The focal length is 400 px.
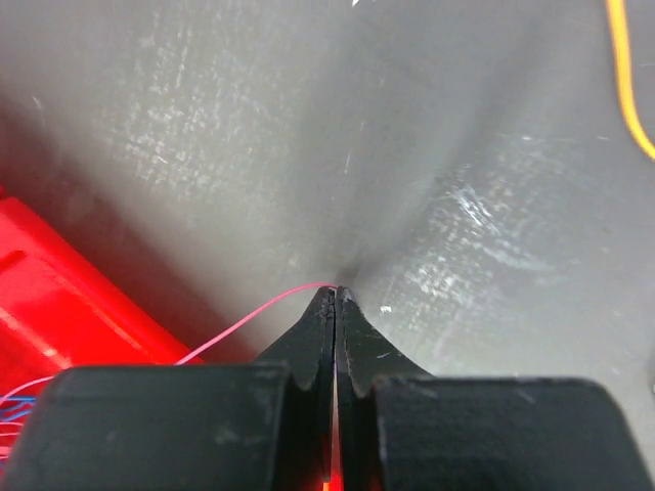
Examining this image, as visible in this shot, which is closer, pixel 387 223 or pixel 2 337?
pixel 387 223

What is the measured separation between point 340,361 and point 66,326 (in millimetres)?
94

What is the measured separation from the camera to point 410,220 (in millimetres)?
142

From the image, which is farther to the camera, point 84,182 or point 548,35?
point 84,182

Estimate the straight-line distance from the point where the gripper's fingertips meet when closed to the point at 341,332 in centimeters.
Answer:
5.0

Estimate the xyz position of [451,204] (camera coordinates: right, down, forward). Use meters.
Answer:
(0.041, -0.015, 0.138)

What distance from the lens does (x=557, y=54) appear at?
11.7 centimetres

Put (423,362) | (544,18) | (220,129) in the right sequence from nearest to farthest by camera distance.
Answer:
1. (544,18)
2. (220,129)
3. (423,362)

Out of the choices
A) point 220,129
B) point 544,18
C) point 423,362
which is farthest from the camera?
point 423,362

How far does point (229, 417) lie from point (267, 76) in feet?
0.384

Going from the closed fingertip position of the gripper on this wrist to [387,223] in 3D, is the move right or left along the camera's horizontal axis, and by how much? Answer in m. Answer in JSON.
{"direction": "right", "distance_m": 0.019}

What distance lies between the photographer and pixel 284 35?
0.121m

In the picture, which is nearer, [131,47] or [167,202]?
[131,47]

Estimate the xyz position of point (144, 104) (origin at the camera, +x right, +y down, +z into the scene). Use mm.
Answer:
(-63, -48, 134)

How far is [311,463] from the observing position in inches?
2.60

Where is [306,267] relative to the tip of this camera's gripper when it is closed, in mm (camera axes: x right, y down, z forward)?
(-11, -11, 5)

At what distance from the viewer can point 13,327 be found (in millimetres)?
119

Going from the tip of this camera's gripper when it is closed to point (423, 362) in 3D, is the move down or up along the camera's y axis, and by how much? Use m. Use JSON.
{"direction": "down", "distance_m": 0.030}

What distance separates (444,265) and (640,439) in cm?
12.6

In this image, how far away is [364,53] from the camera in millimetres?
121

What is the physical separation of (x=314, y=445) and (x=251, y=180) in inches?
3.99

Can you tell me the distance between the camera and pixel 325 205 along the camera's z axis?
0.143 m

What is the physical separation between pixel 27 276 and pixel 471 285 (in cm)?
14.9

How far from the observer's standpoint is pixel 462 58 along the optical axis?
4.71 inches

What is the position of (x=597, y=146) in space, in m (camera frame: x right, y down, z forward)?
(0.085, -0.032, 0.127)

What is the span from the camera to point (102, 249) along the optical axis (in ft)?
0.519

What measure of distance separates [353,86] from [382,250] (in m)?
0.058
